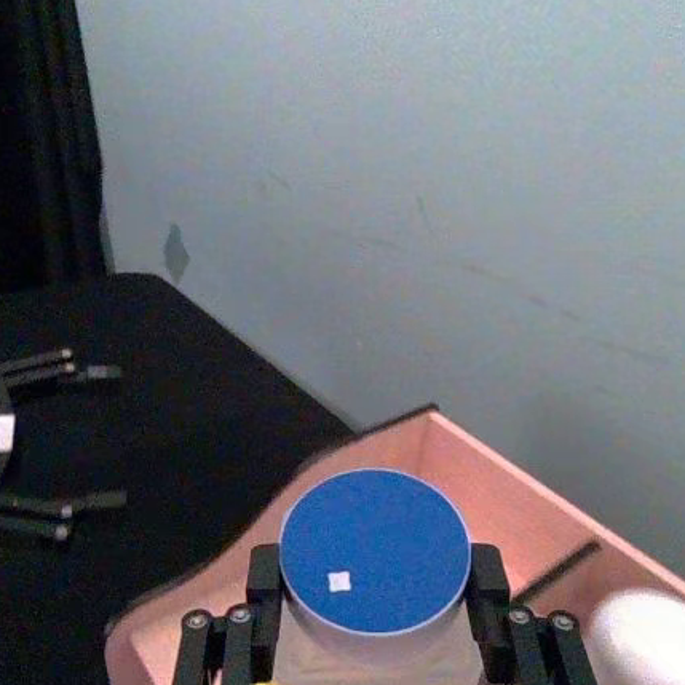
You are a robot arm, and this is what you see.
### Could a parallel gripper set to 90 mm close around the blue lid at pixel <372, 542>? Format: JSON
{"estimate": true}

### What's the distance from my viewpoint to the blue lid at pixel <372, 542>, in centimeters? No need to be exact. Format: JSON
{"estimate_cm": 15}

